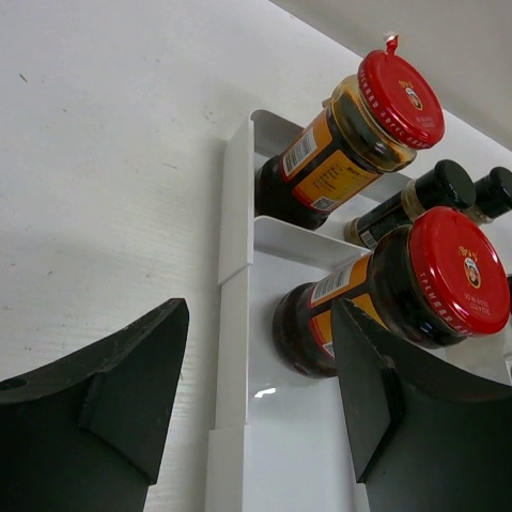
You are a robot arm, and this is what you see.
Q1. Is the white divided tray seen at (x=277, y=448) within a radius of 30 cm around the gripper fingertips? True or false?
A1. true

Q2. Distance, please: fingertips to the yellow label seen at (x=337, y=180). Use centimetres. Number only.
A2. 14.8

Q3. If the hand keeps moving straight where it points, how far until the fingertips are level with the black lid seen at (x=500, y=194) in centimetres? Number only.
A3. 17.9

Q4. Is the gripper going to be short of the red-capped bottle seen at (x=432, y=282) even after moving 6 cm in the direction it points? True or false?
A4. false

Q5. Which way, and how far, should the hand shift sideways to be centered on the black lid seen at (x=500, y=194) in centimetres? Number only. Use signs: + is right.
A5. +19.5

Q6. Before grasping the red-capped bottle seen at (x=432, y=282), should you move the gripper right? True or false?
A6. true

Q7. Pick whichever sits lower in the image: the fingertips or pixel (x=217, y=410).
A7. pixel (x=217, y=410)

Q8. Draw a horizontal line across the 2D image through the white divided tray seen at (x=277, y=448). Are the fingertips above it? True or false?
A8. true

